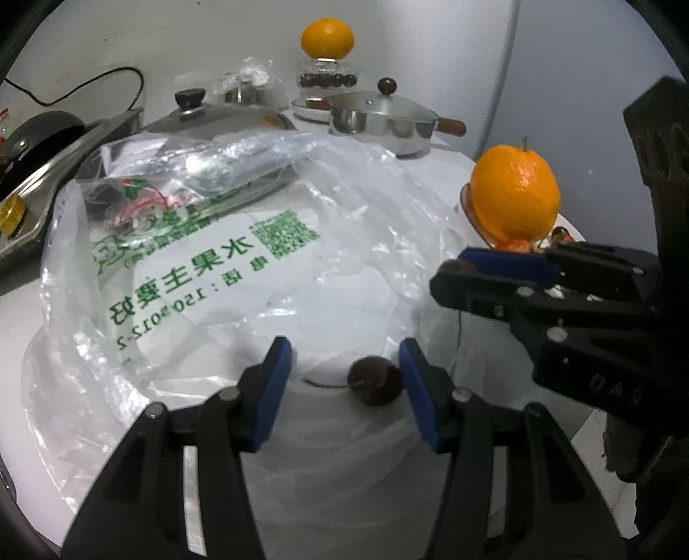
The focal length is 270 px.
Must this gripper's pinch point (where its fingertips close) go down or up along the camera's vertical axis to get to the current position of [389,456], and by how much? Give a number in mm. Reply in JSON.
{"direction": "down", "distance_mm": 51}

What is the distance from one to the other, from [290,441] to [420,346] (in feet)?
0.296

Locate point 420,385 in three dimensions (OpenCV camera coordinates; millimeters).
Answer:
(27, 37, 83)

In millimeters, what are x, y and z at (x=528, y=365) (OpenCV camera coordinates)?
(129, 60, 143)

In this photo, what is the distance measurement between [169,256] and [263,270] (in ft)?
0.273

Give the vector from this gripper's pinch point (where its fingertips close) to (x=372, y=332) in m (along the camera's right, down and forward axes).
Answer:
(0.018, -0.003, 0.021)

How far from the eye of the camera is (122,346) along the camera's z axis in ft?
0.396

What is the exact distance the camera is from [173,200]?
178 mm

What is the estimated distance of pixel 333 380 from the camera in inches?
5.10

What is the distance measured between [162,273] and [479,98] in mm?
894

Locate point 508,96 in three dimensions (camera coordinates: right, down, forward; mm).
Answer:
(355, -390, 380)

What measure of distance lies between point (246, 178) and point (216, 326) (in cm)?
11.8

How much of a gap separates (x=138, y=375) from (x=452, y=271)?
0.586 ft

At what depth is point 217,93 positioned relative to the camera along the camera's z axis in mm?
342

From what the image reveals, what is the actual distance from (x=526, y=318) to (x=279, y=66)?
2.037ft

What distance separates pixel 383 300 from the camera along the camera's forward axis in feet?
0.553

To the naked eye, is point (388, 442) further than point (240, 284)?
No

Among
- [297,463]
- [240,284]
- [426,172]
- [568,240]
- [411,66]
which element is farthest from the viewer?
[411,66]

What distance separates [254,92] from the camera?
363mm

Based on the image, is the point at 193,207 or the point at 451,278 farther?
the point at 193,207

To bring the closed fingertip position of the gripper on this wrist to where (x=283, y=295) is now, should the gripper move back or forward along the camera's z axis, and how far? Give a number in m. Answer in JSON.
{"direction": "forward", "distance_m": 0.033}

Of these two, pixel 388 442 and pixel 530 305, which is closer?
pixel 530 305

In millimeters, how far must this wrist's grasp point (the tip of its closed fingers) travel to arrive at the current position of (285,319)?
41

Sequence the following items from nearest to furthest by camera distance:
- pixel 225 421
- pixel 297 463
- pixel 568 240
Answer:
pixel 225 421
pixel 297 463
pixel 568 240

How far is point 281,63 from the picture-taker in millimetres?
419

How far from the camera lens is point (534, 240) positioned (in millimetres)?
182

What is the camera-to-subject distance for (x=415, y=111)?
1.136ft
